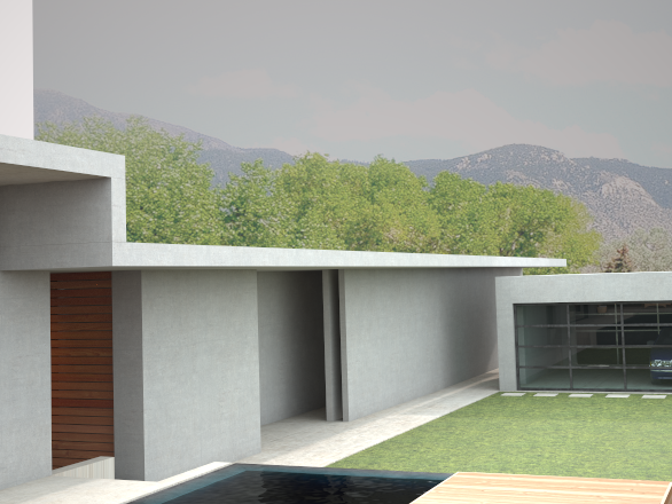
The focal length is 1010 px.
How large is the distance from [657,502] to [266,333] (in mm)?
12353

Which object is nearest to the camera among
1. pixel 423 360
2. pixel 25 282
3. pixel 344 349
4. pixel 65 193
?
pixel 65 193

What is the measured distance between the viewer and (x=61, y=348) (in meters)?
14.3

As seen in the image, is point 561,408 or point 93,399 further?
point 561,408

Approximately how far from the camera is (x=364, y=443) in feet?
56.1

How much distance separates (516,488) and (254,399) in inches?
309

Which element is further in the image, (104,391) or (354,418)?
(354,418)

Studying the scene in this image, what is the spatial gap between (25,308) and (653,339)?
53.6 feet

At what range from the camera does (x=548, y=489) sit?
9.00m

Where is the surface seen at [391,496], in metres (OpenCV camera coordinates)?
(0.55, 2.41, 10.08)

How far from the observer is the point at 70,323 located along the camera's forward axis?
1430cm

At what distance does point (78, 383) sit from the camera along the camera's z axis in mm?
14223

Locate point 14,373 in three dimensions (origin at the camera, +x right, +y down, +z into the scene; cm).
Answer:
(-354, 134, 1124)

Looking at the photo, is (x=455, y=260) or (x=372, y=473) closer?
(x=372, y=473)

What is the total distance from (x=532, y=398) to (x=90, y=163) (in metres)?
15.4

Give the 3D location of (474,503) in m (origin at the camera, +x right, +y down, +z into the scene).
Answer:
(1.15, 2.10, 8.55)

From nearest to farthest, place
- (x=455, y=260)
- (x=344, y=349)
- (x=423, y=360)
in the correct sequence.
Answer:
(x=344, y=349), (x=455, y=260), (x=423, y=360)

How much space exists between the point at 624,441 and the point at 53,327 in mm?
9238

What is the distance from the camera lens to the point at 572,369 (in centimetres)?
2430

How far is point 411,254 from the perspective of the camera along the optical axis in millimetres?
19166

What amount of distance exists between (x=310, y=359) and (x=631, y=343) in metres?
7.69

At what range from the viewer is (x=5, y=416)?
11088 millimetres

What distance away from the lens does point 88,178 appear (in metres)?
10.5
